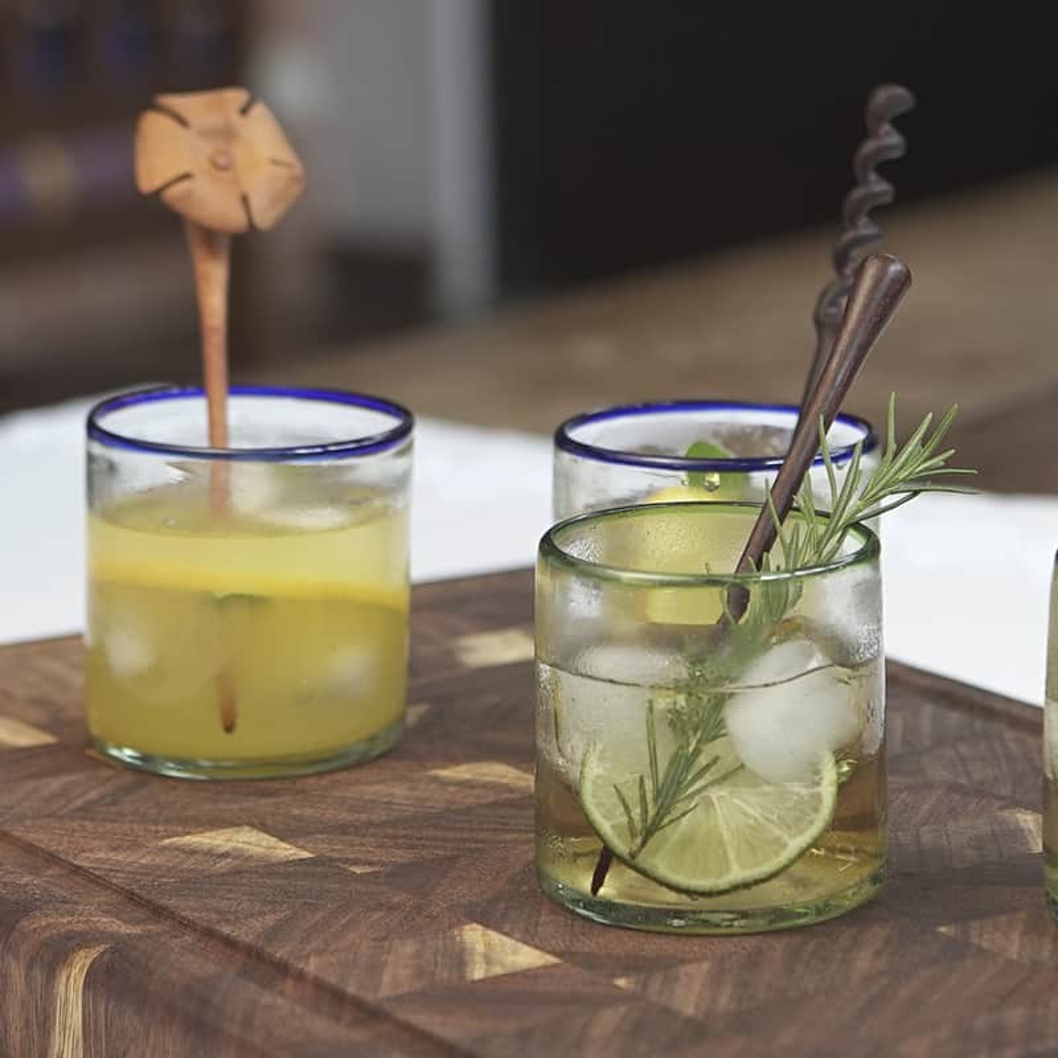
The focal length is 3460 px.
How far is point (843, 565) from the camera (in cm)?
79.1
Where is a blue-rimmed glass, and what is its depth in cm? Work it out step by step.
Location: (246, 582)
Endpoints: (230, 775), (262, 389)
Size in pixels = √((262 − 230)² + (775 − 389)²) = 387 px
Actual size ≈ 10.4 cm
Distance from the camera = focal length × actual size ÷ size in pixels = 3460 × 10.4 ÷ 387 = 93.0 cm
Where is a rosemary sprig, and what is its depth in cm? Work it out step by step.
Location: (767, 616)
Endpoints: (593, 890), (954, 406)
Size in pixels = √((954 − 593)² + (890 − 406)²) = 604 px
Actual size ≈ 13.7 cm
Distance from the camera = focal length × actual size ÷ size in pixels = 3460 × 13.7 ÷ 604 = 78.5 cm
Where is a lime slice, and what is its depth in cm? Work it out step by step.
Location: (714, 823)
Endpoints: (585, 810), (825, 828)
Size in pixels = √((825 − 585)² + (828 − 810)²) = 241 px
Actual size ≈ 5.5 cm
Distance from the camera = focal length × actual size ÷ size in pixels = 3460 × 5.5 ÷ 241 = 79.0 cm
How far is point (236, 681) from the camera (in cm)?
92.2
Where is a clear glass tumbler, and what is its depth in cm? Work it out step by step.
Location: (706, 725)
Endpoints: (659, 507), (750, 927)
Size in pixels = √((750 − 659)² + (927 − 507)²) = 430 px
Actual size ≈ 9.8 cm
Distance from the camera = focal length × actual size ÷ size in pixels = 3460 × 9.8 ÷ 430 = 78.9 cm
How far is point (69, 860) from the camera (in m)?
0.845
